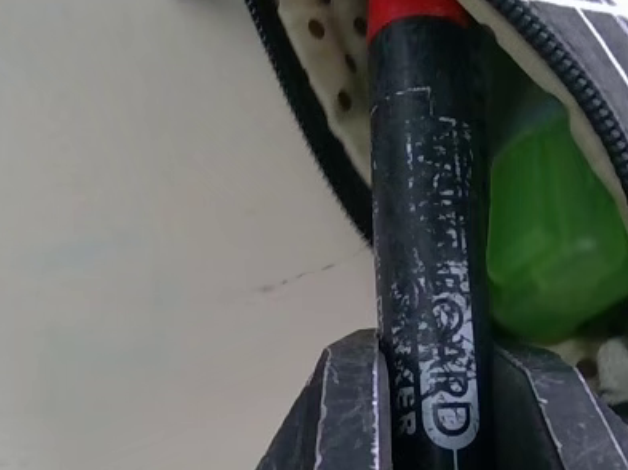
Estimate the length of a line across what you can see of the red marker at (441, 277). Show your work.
True span ≈ 1.6 cm
Endpoints: (377, 281), (484, 276)
Apparent span = √((484 - 377)² + (281 - 276)²) = 107 px
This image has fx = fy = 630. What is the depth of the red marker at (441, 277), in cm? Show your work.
Distance = focal length × true span / apparent span = 630 × 1.6 / 107 = 9.4 cm
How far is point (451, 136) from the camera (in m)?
0.096
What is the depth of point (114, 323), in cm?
15.1
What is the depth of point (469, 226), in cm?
9.4
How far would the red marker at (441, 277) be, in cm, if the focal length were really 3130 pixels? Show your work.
Distance = focal length × true span / apparent span = 3130 × 1.6 / 107 = 46.8 cm
